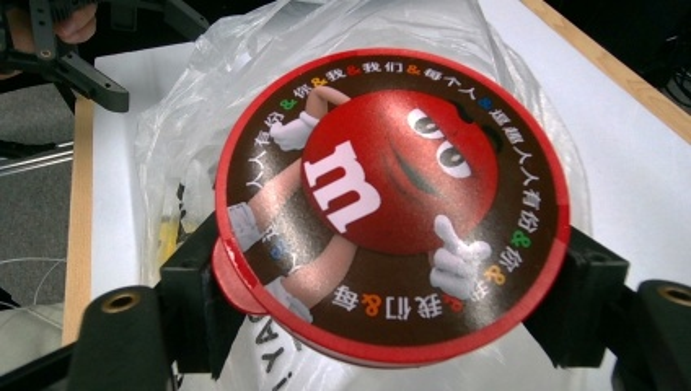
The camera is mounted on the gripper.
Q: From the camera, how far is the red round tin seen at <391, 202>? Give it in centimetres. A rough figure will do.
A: 7 centimetres.
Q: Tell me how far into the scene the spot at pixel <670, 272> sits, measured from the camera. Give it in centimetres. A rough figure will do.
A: Looks like 26 centimetres.
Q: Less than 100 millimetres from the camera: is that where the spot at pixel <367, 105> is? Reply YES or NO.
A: YES
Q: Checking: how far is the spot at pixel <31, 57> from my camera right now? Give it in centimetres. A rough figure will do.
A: I'd estimate 22 centimetres.
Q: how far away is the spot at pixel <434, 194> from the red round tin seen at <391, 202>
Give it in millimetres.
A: Straight line: 9 millimetres.
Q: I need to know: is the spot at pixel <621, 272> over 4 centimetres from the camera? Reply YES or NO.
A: YES
